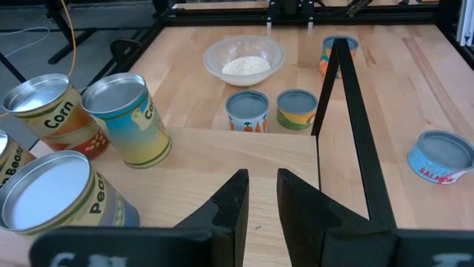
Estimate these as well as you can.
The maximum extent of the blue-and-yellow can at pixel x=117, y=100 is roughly 0.115 meters.
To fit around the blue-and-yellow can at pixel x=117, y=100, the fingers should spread 0.060 meters.
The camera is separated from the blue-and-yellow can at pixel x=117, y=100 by 0.254 meters.
